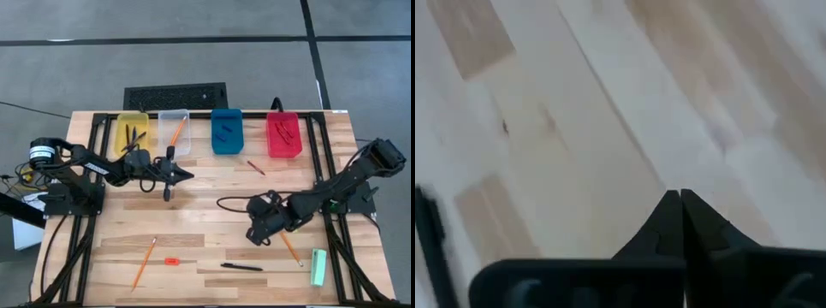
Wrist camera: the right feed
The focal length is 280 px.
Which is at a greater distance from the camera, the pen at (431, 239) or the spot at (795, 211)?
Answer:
The pen at (431, 239)
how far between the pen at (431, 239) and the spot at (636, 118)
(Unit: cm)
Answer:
17 centimetres
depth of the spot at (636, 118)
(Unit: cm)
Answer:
19 centimetres
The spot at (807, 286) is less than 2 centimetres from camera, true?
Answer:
No
